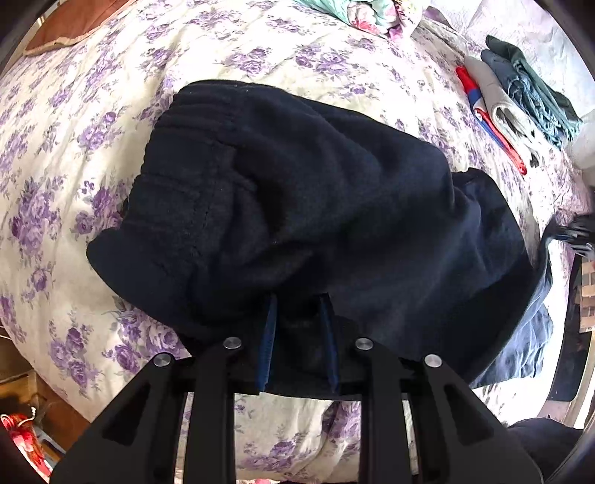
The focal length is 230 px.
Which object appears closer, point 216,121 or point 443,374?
point 443,374

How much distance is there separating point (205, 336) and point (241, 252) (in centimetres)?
4.5

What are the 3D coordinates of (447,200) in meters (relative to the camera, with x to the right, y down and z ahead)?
(0.100, -0.030, 0.125)

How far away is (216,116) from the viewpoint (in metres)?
0.089

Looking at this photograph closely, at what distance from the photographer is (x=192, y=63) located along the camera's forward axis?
0.472ft

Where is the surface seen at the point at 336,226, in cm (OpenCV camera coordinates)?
(2.0, -0.9, 11.3)

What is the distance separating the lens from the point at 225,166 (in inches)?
3.67

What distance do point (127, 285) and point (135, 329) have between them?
0.142 ft

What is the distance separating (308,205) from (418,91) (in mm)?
259

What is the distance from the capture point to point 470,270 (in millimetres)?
138

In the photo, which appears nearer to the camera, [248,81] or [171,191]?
[171,191]

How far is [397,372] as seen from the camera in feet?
0.190

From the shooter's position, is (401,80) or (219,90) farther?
(401,80)

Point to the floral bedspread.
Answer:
[74,156]

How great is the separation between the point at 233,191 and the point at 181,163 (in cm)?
2.8

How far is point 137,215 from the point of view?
8.5 cm

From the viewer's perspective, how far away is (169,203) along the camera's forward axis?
87 millimetres

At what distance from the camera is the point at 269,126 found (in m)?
0.097
